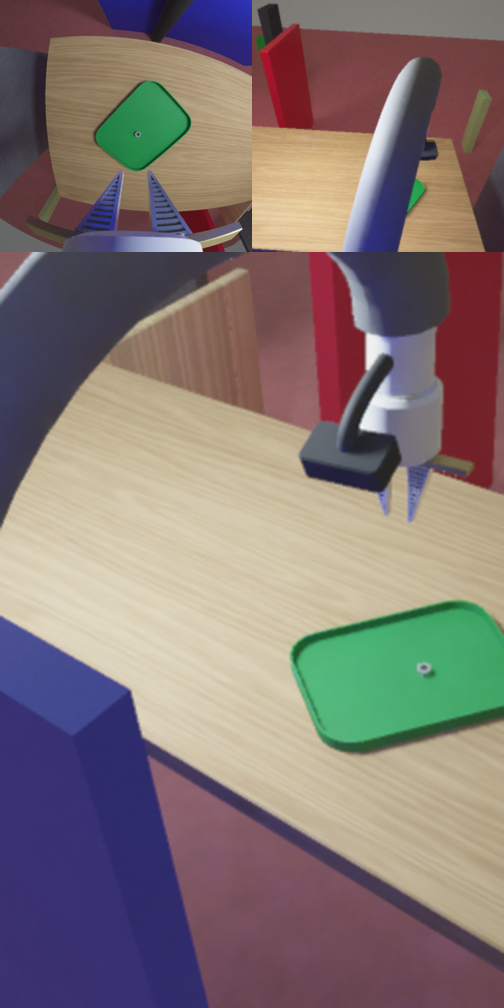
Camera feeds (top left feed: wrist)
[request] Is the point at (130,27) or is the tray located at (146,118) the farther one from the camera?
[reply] point at (130,27)
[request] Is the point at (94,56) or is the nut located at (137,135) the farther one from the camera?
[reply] nut located at (137,135)
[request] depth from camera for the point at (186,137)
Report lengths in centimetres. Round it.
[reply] 33
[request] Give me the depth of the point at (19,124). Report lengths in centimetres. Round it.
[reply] 48
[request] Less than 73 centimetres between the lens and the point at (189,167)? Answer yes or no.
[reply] Yes.
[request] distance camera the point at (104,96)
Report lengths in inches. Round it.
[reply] 12
